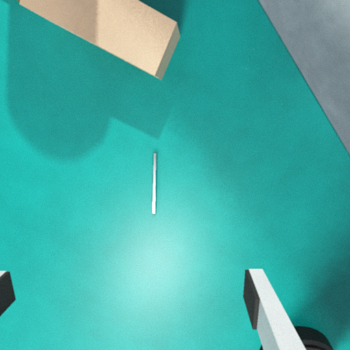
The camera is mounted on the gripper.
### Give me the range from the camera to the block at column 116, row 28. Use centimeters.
16.3

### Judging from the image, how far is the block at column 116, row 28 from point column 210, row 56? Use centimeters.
7.5

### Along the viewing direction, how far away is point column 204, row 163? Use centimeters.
22.0

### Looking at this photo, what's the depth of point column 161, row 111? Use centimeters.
20.9

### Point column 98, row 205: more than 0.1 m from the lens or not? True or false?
true

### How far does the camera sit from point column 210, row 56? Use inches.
7.6

